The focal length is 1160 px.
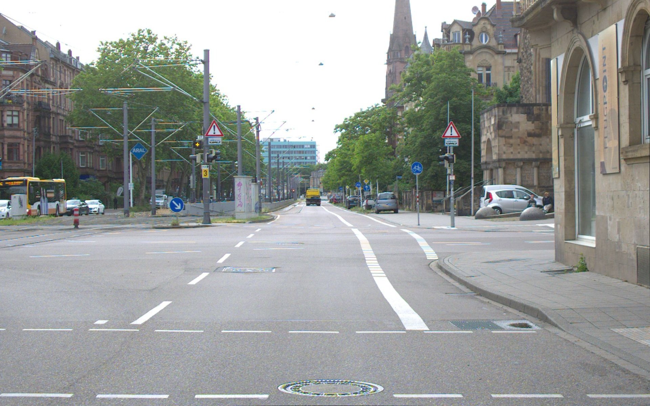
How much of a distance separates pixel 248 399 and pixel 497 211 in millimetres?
54803

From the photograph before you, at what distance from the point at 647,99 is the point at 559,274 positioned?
3.95 m

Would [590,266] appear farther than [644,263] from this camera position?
Yes

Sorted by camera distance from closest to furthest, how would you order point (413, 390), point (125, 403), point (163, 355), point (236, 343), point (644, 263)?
point (125, 403), point (413, 390), point (163, 355), point (236, 343), point (644, 263)

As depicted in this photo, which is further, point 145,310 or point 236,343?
point 145,310

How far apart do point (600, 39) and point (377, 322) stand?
7936 mm

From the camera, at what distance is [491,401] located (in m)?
8.22

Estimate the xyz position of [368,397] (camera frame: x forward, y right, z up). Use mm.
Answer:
(8327, 330, -1413)

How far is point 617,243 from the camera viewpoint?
59.1ft

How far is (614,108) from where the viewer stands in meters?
18.0

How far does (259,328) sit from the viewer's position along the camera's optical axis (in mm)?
12728

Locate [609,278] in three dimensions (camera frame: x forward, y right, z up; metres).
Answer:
(17.94, 4.43, -1.22)

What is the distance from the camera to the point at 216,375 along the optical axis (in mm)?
9297

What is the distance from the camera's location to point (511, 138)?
71.9m

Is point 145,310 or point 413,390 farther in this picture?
point 145,310

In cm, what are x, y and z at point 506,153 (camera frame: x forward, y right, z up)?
(7216, 1146, 283)

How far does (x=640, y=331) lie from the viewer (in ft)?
39.8

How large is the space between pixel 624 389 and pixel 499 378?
39.7 inches

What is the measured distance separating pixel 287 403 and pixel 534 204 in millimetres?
57091

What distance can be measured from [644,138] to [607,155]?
6.17 feet

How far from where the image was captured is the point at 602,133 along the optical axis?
20984 millimetres

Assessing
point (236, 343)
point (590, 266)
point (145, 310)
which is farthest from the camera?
point (590, 266)

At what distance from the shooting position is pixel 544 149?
71918mm
